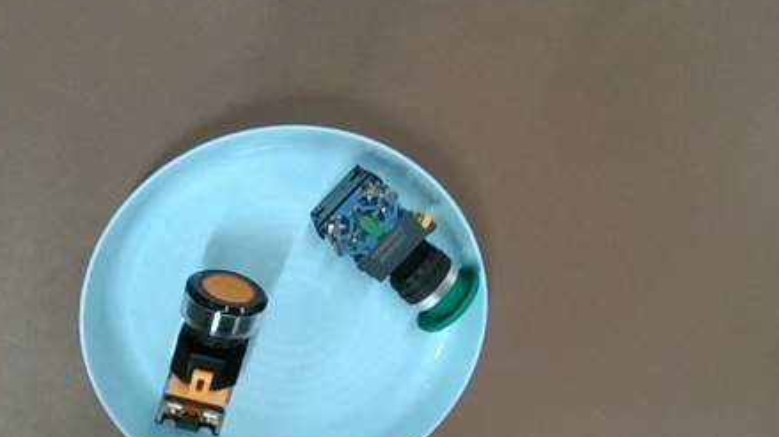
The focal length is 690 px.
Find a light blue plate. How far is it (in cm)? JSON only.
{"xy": [345, 386], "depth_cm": 35.5}
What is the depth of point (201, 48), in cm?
28.7
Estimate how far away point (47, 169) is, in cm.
28.7
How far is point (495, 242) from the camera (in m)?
0.350
